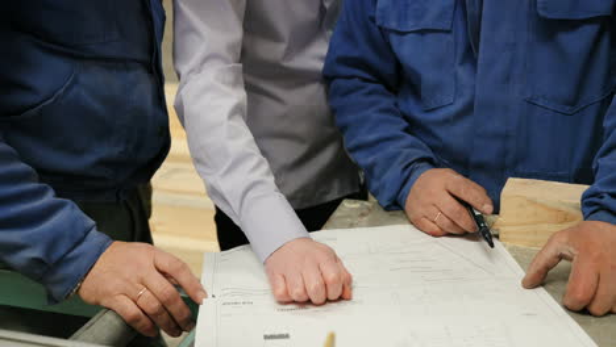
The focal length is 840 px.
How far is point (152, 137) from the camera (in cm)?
173.7
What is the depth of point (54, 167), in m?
1.619
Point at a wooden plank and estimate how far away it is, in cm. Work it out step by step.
Location: (537, 210)
Edge pixels: (494, 225), (587, 187)
Span in the image = sqrt((587 - 494)**2 + (225 - 187)**2) = 100 px
Real span ~ 18.5 cm
Depth = focal length * real span / span in the image = 840 * 18.5 / 100 = 155.4 cm
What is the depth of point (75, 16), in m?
1.564
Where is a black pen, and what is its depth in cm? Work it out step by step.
Location: (479, 222)
Edge pixels: (458, 199), (492, 247)
Span in the image = sqrt((492 - 458)**2 + (247 - 199)**2) = 59 px
Real span ~ 10.9 cm
Depth = focal length * real span / span in the image = 840 * 10.9 / 59 = 155.2 cm
